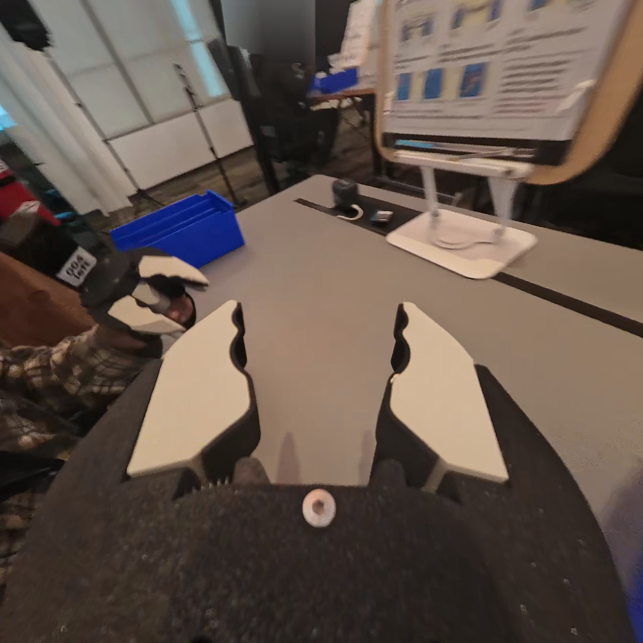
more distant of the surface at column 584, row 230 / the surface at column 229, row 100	The surface at column 229, row 100
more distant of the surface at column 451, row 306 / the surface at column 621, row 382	The surface at column 451, row 306
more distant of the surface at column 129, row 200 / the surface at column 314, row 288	The surface at column 129, row 200
